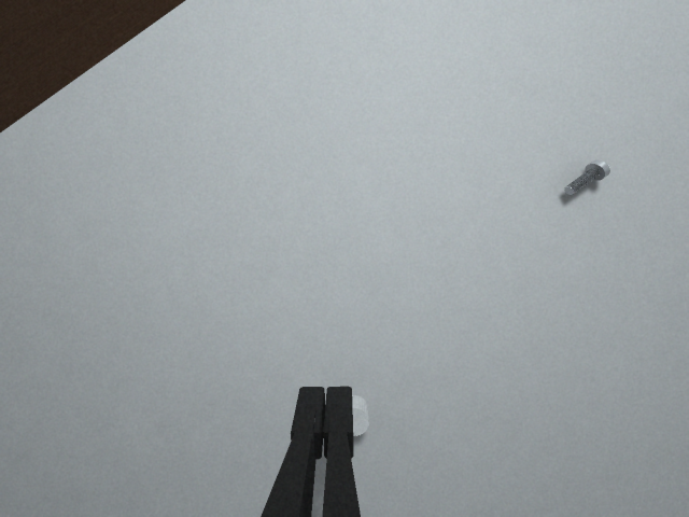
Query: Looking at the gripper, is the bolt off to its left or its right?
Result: right
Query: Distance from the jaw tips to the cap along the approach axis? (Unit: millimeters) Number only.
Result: 26
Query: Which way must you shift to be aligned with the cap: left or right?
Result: right
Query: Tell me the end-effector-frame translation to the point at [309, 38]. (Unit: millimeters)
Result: 13 to the left, 171 up, 104 forward
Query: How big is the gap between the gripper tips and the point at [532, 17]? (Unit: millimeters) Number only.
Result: 240
